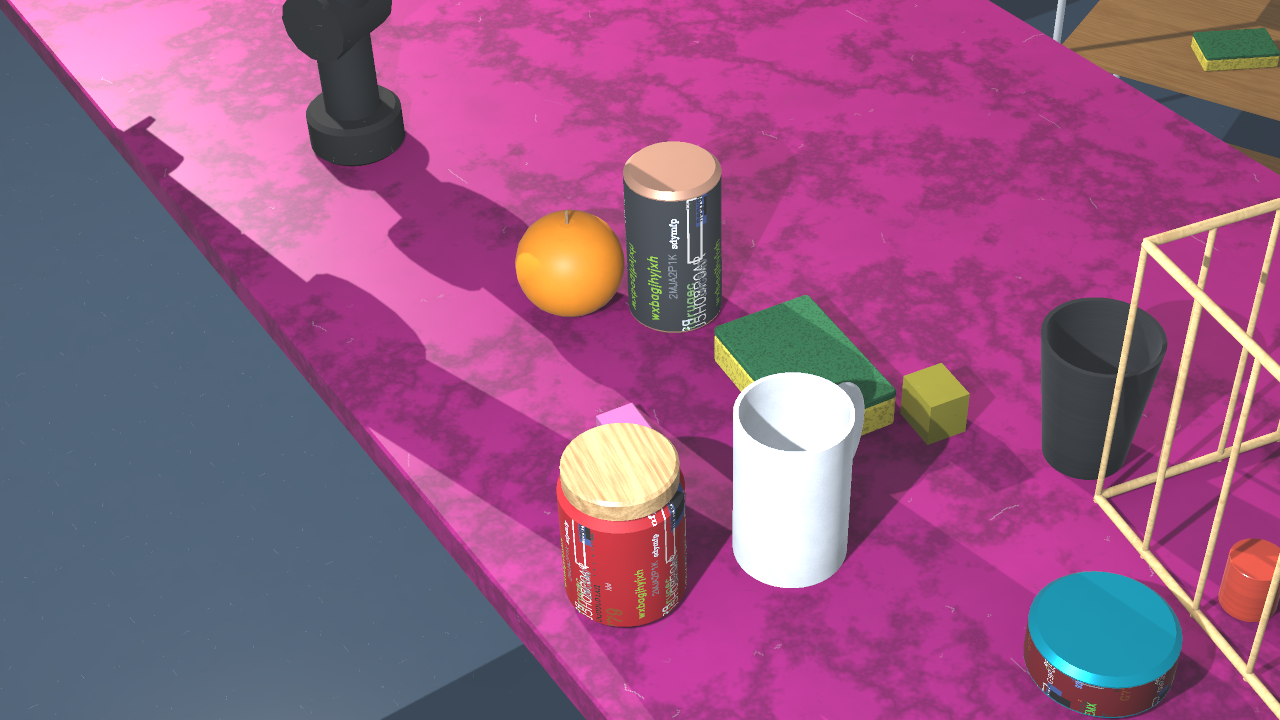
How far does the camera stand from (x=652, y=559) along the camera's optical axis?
104.6 centimetres

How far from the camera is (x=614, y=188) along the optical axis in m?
1.416

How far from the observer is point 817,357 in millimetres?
1216

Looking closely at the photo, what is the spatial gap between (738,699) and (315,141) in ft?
2.054

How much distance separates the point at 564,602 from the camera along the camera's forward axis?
110.1 centimetres

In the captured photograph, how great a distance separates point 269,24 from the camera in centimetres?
161.6

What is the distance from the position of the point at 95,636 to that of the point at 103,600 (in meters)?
0.059

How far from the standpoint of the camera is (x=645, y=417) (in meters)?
1.221

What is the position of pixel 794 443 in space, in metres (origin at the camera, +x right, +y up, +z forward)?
(0.094, -0.051, 1.117)

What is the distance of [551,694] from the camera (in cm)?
219.6

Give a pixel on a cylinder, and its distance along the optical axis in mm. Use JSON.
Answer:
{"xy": [1249, 579], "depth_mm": 1052}

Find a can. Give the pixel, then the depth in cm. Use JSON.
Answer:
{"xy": [1102, 644], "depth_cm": 102.0}

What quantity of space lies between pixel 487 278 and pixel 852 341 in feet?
0.887

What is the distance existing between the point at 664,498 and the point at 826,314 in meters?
0.313

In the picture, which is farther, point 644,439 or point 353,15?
point 353,15

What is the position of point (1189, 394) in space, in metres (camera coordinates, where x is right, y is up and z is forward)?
(0.366, -0.023, 1.221)

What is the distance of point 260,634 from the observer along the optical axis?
228.0 centimetres

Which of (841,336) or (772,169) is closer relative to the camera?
(841,336)

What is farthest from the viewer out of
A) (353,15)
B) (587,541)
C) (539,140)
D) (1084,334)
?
(539,140)
